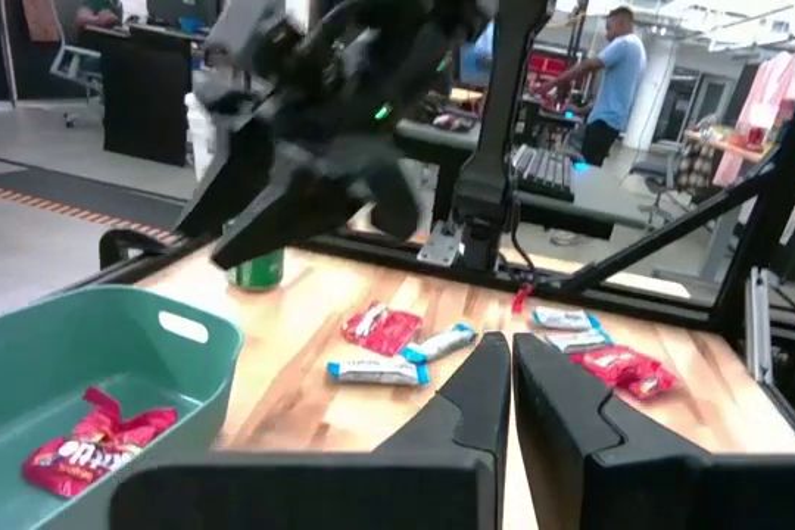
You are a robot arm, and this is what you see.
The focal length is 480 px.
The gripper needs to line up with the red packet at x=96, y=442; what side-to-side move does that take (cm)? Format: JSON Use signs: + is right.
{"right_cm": -24.9}

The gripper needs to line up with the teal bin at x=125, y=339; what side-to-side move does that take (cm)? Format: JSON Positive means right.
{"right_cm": -28.1}

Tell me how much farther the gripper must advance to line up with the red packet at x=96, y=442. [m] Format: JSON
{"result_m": 0.149}

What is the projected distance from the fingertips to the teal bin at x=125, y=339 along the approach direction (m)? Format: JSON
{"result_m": 0.234}

